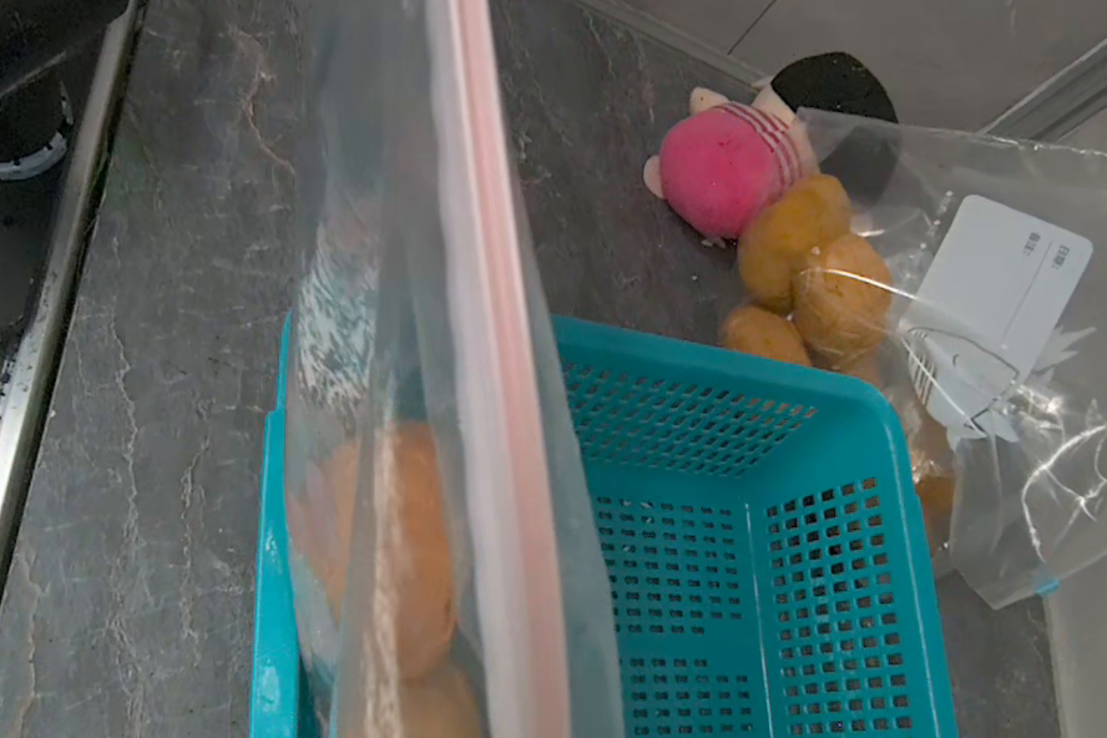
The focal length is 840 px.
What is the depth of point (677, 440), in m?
0.486
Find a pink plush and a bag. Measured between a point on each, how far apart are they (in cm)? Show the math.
Pink plush: pixel (733, 158), depth ≈ 54.5 cm
Bag: pixel (1082, 324), depth ≈ 46.4 cm
Gap in the image plane ≈ 21.2 cm
Depth gap = 54.5 − 46.4 = 8.1 cm
Distance = √(gap in the image plane² + depth gap²) = √(21.2² + 8.1²) = 22.7 cm
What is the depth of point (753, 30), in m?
0.717
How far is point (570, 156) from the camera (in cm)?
56.4
